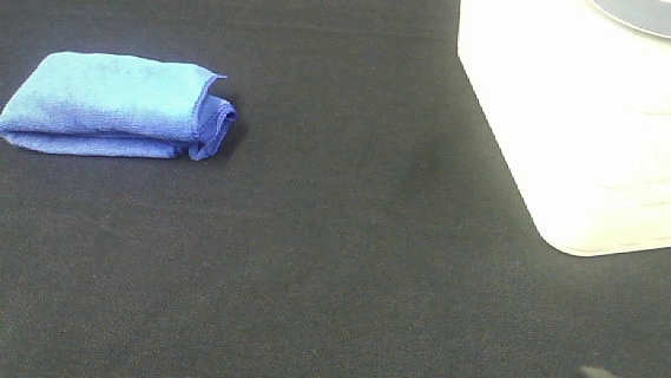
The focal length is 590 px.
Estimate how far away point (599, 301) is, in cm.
40.5
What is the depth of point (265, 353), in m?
0.383
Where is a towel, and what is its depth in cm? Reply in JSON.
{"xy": [85, 103], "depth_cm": 50.2}
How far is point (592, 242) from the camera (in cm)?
41.4
